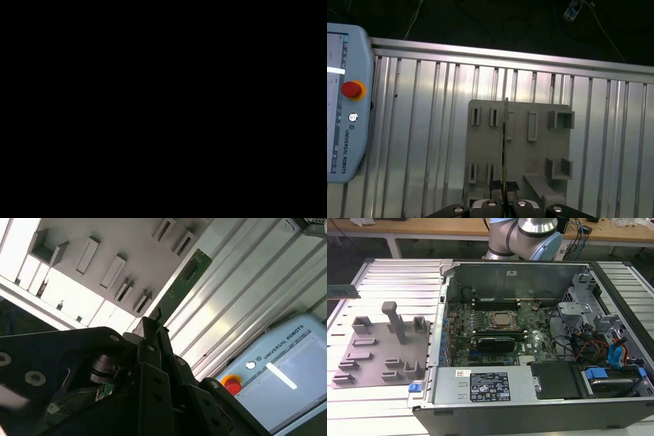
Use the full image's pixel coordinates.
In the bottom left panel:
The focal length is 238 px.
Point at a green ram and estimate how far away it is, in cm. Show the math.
Pixel: (185, 280)
Opposite edges: (156, 320), (205, 254)
Span in the image = sqrt((205 - 156)^2 + (320 - 254)^2) = 82 px
Actual span: about 5.3 cm
Depth = focal length * actual span / span in the image = 238 * 5.3 / 82 = 15.4 cm
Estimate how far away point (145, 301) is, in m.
0.39
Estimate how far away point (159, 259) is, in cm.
36.5
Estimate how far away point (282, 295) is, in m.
0.39
